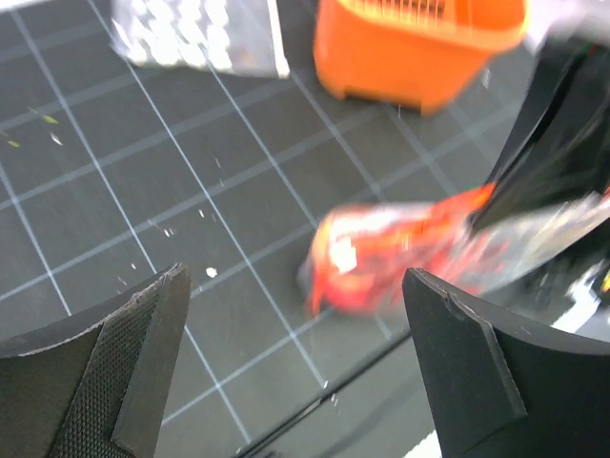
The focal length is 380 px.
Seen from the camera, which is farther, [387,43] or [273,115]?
[273,115]

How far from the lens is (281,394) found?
0.438 meters

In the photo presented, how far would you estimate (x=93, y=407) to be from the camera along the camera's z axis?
85 mm

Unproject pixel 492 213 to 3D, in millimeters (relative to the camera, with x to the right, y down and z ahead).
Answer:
(127, -12, 254)

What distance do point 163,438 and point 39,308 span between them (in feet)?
0.673

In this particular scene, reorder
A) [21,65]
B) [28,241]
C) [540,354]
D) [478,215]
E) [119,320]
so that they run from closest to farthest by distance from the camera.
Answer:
[540,354] → [119,320] → [478,215] → [28,241] → [21,65]

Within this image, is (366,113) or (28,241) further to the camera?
(366,113)

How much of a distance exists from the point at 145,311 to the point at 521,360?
0.099 metres

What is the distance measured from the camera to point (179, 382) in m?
0.425

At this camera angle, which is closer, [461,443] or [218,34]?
[461,443]

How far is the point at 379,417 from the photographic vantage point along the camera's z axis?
1.464ft

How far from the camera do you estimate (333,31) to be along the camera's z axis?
1.573 feet

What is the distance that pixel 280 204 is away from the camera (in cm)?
51.7

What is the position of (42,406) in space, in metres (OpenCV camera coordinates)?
(-0.049, 0.032, 0.068)

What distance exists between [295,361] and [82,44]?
0.547 metres

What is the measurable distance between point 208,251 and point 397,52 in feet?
1.150

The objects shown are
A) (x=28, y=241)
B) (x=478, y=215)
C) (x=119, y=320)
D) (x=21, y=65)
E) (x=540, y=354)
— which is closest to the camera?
(x=540, y=354)

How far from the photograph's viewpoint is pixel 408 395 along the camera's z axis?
460 mm

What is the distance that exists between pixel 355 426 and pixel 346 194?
301 mm

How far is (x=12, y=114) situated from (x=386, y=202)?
52.5 cm

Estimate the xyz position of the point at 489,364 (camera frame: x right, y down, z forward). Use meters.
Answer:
(0.042, 0.030, 0.085)

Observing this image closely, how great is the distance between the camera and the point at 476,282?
0.315 metres

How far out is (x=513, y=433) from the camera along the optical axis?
7.8cm
